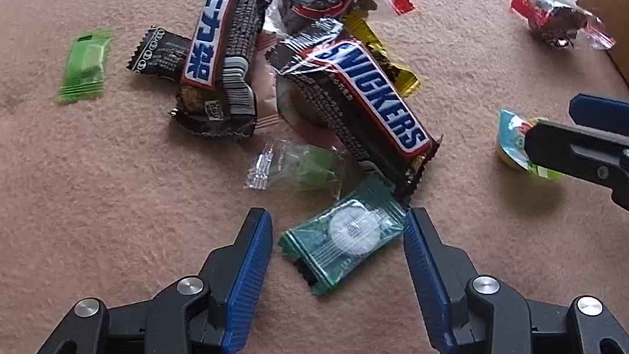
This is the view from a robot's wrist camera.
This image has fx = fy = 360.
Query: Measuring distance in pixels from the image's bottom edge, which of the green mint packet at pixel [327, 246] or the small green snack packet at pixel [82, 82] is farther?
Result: The small green snack packet.
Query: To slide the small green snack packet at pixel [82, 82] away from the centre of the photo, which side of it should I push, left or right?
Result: Right.
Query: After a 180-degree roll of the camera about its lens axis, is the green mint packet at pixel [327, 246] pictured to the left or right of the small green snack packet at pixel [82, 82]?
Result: Left.
